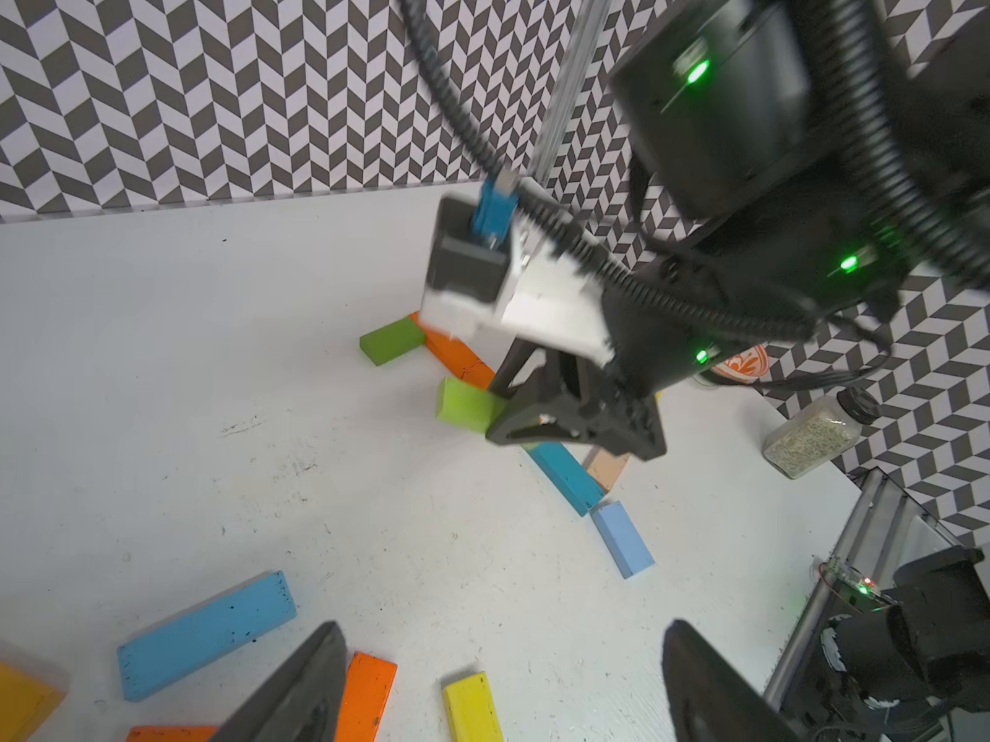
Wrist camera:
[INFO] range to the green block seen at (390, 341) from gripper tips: 0.36 m.
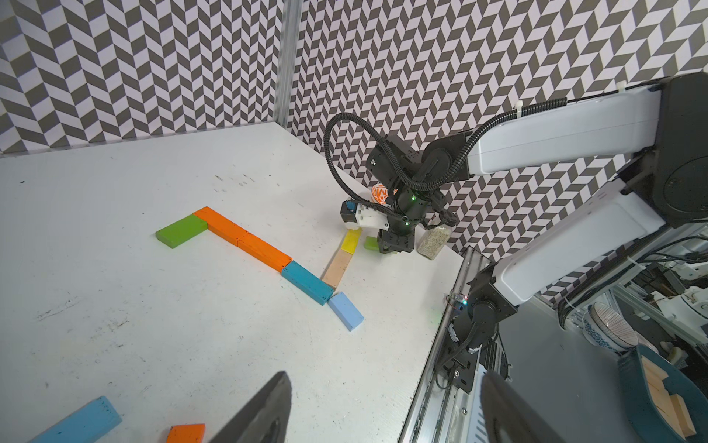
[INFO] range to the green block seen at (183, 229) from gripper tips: 0.44 m.
